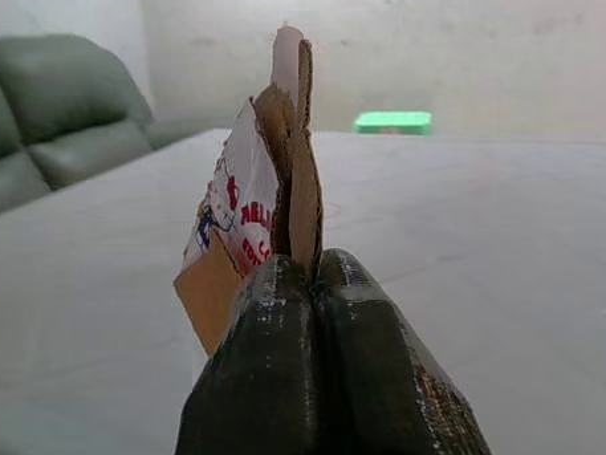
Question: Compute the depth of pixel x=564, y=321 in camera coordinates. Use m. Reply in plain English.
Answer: Along the camera's viewing axis, pixel x=564, y=321 is 0.355 m out.

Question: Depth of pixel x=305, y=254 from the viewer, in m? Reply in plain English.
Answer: Along the camera's viewing axis, pixel x=305, y=254 is 0.097 m out.

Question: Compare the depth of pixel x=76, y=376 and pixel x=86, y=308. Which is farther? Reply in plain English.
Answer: Between pixel x=76, y=376 and pixel x=86, y=308, the greater distance from the camera belongs to pixel x=86, y=308.

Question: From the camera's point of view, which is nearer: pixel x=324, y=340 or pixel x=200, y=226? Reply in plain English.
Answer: Between pixel x=200, y=226 and pixel x=324, y=340, the nearer to the camera turns out to be pixel x=324, y=340.

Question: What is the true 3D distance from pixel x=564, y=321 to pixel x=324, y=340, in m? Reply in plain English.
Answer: Pixel x=564, y=321 and pixel x=324, y=340 are 0.329 m apart.

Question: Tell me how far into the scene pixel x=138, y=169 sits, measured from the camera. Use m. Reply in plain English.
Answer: The camera sees pixel x=138, y=169 at a depth of 0.855 m.

